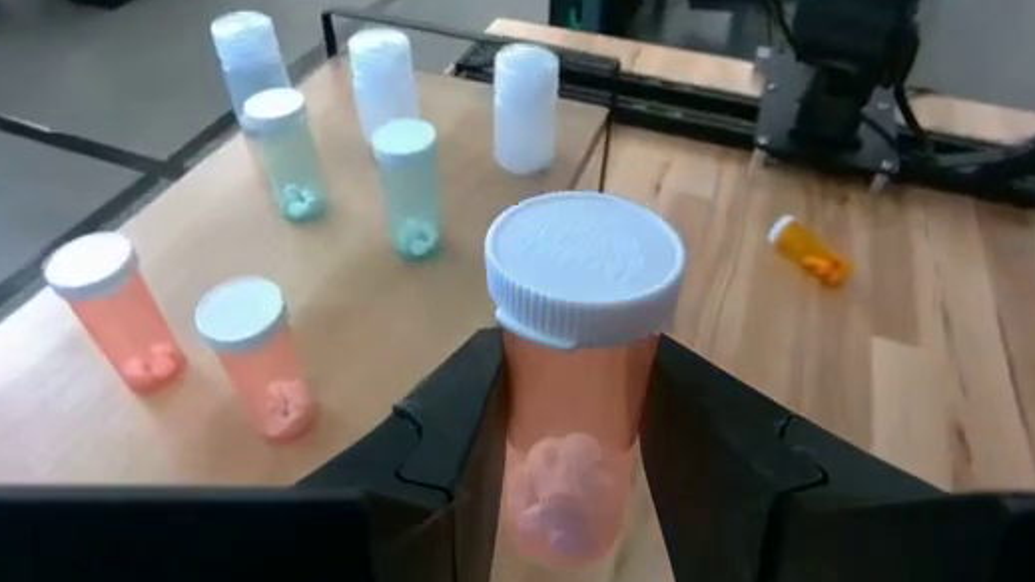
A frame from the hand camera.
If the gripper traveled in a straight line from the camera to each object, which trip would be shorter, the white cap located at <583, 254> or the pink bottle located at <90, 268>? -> The white cap
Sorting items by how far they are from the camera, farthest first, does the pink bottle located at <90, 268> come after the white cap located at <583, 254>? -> No
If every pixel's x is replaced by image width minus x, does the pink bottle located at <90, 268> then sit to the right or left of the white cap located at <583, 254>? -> Right
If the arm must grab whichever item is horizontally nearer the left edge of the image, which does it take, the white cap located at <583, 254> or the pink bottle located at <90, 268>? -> The pink bottle
